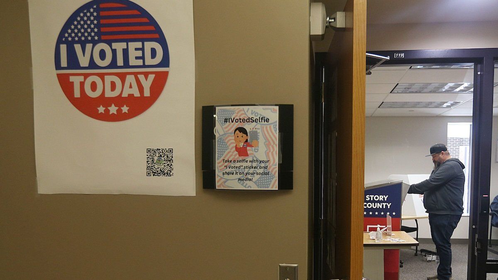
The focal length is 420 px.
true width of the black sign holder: 0.30 metres
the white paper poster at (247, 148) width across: 0.22 metres
